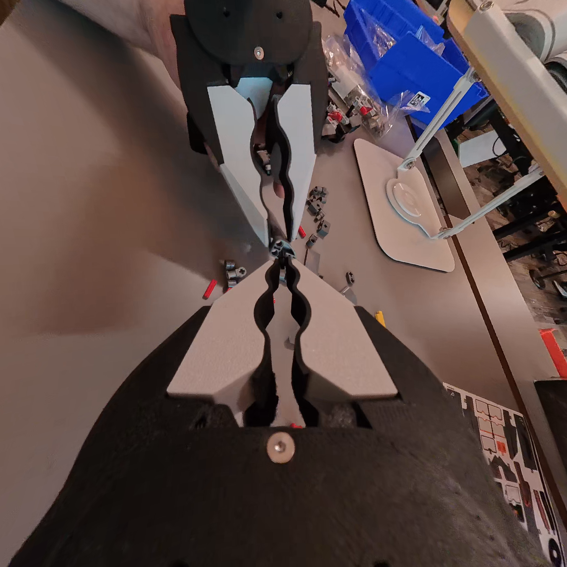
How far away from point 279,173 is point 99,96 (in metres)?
0.182

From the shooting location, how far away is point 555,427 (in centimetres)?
32.8

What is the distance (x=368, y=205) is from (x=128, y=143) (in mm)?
283

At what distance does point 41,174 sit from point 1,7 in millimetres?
277

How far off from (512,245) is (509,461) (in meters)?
3.544

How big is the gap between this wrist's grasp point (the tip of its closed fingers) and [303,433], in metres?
0.111

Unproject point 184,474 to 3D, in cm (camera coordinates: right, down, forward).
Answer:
(-1.9, 3.7, 4.5)

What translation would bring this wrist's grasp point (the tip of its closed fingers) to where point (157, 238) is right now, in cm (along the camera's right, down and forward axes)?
(-10.0, -2.1, 3.5)

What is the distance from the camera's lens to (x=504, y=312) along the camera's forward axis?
40.0 cm

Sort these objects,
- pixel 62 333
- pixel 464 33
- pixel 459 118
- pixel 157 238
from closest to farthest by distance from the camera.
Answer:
1. pixel 62 333
2. pixel 157 238
3. pixel 464 33
4. pixel 459 118

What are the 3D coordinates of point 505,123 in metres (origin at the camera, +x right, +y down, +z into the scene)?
(1.427, -1.032, 1.532)

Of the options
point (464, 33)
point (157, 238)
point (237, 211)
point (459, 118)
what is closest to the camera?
point (157, 238)

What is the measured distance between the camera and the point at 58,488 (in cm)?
11.9

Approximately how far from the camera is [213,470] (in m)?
0.046

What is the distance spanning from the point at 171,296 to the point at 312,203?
181mm

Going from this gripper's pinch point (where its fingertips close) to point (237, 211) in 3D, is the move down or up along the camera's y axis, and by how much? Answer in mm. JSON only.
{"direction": "up", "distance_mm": 56}

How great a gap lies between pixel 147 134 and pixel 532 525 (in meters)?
0.544

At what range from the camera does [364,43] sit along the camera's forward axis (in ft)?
1.497

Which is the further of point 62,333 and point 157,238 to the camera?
point 157,238

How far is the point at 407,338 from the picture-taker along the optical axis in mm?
271

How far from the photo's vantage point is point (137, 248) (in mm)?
178

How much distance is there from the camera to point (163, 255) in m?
0.184

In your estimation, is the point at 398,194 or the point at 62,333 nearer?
the point at 62,333

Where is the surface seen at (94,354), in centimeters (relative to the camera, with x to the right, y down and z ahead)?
(-11.4, 4.3, 14.4)

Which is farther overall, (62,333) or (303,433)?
(62,333)

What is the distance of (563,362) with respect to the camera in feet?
5.251

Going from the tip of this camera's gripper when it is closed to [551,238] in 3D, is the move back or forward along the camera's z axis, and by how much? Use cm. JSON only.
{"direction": "forward", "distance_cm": 129.1}
